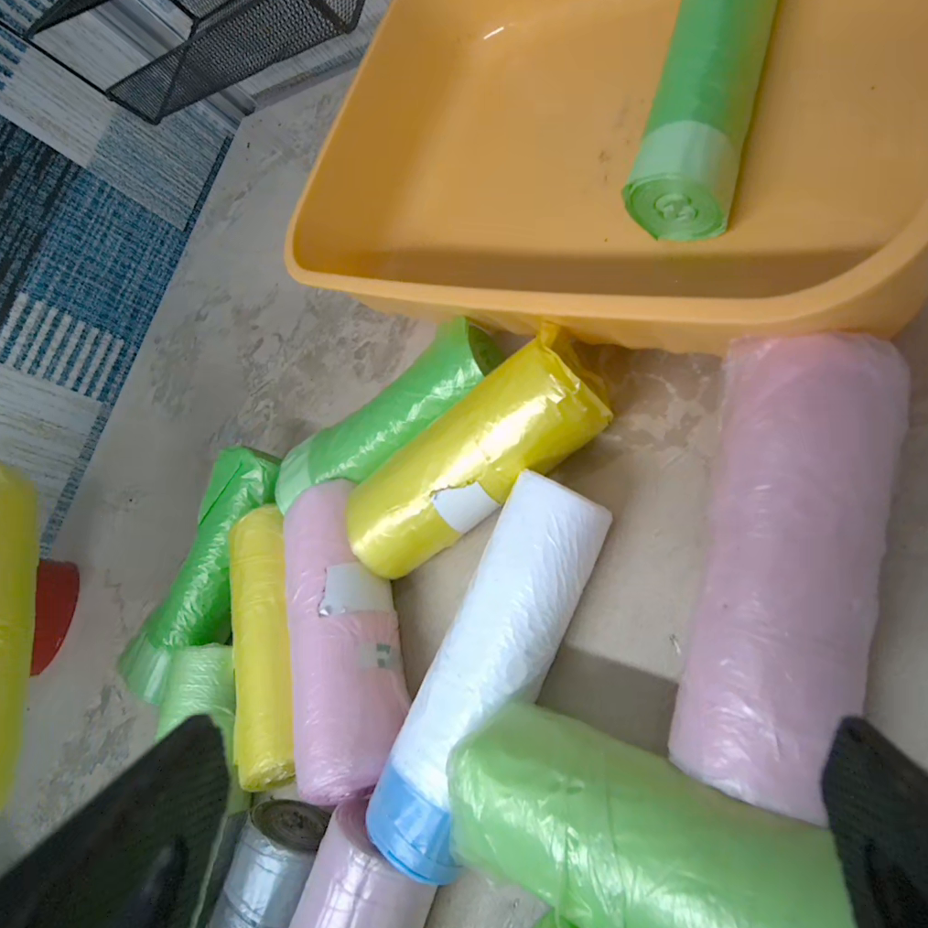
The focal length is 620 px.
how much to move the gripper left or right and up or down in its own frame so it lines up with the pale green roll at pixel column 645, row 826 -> right 1.4 inches, down 3.7 inches
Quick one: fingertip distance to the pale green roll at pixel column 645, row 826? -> 4.4 inches
